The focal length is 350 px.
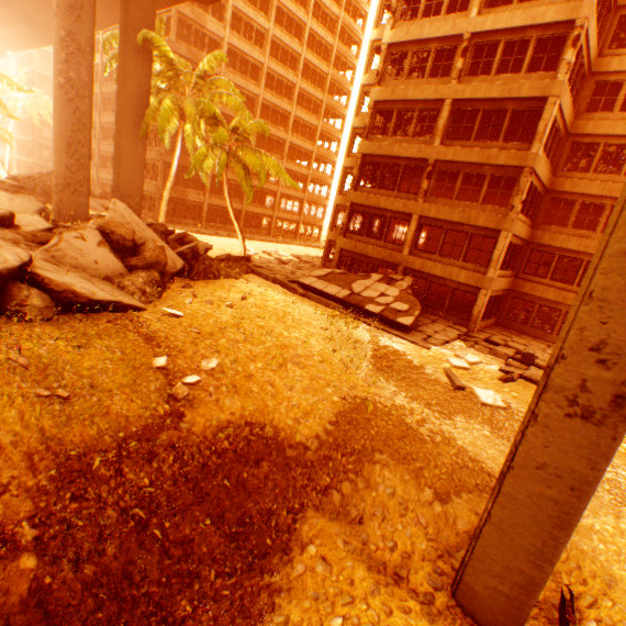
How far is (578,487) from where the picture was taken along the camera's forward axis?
506 centimetres

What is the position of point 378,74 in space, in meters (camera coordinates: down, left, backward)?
(-14.42, -3.98, -21.41)

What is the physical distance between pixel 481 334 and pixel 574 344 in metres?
15.2

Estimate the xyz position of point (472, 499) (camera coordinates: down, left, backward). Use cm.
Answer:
(438, -377, -813)

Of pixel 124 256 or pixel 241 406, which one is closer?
pixel 241 406

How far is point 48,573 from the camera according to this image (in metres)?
4.76

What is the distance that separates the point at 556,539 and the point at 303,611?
4225mm

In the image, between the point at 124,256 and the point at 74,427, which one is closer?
the point at 74,427

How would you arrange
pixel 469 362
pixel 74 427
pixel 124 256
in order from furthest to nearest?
pixel 469 362 > pixel 124 256 > pixel 74 427

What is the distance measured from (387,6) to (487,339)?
26.2 meters

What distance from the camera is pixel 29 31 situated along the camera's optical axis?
3884 cm

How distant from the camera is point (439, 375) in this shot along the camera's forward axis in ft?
43.2

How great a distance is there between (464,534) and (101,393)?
318 inches

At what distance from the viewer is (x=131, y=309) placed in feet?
29.9

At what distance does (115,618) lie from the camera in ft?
16.3

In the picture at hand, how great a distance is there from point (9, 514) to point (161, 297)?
7043mm

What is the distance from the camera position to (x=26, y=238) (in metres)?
9.87

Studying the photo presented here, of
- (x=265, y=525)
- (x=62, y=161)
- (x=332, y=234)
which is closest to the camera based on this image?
(x=265, y=525)

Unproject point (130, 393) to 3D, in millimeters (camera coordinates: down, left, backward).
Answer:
(1608, 3619, -7014)

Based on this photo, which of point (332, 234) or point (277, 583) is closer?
point (277, 583)

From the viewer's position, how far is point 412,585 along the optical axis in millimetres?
6829

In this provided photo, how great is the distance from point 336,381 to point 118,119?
65.6 ft

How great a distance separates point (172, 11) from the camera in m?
30.2
